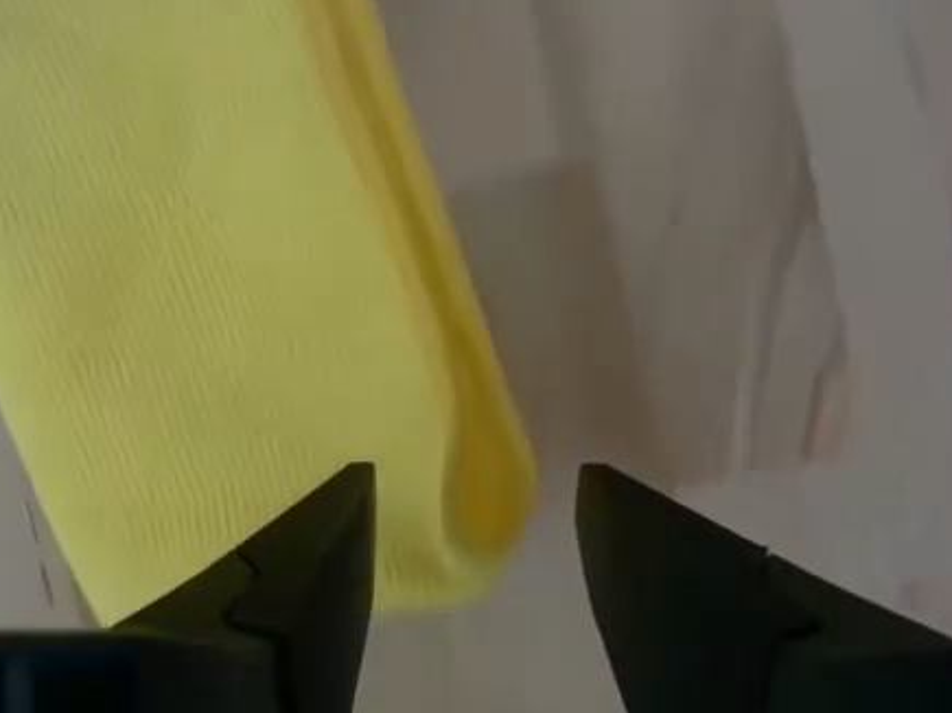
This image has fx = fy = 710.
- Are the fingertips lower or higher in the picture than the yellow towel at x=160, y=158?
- In the picture, the fingertips appear lower than the yellow towel at x=160, y=158.
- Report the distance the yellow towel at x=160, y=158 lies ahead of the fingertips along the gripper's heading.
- Approximately 4.3 cm.
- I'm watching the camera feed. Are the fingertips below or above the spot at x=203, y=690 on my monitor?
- In the camera image, the fingertips are above the spot at x=203, y=690.
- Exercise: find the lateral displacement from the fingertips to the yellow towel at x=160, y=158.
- Estimate: 6.0 cm to the left.
